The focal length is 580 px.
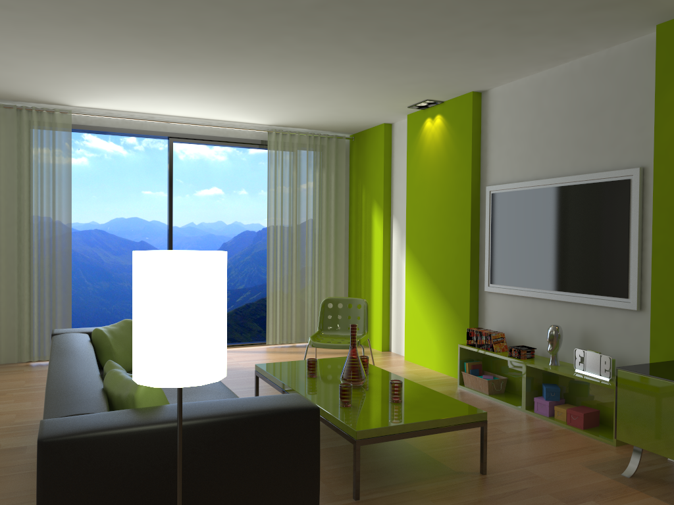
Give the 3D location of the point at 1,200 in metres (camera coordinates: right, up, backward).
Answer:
(-3.30, 0.52, -5.75)

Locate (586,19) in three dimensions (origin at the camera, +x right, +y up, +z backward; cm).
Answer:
(151, 141, -354)

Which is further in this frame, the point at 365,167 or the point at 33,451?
the point at 365,167

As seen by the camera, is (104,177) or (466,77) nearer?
(466,77)

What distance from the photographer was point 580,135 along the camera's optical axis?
4276 millimetres

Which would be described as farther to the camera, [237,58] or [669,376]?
[237,58]

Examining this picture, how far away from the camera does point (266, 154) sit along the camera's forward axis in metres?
13.0

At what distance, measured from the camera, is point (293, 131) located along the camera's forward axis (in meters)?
7.18

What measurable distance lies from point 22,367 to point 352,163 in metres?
4.34

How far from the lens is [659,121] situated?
3597 mm

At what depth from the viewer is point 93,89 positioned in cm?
531

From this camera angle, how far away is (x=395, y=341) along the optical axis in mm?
6659

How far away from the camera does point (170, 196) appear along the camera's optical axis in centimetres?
660

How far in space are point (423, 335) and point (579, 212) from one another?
224cm

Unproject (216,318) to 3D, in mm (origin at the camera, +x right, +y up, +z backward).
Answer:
(-366, -200, -1767)

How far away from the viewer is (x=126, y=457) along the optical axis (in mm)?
2006

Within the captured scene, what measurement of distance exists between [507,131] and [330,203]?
281cm

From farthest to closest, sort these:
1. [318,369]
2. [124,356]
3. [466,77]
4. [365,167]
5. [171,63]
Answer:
[365,167] > [466,77] > [171,63] > [318,369] > [124,356]

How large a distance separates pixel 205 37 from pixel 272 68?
2.54 ft

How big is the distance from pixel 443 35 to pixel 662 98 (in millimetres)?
1404

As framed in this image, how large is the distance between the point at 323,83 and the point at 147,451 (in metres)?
3.74

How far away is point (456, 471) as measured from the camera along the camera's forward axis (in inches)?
128

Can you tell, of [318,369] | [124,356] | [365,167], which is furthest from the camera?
[365,167]
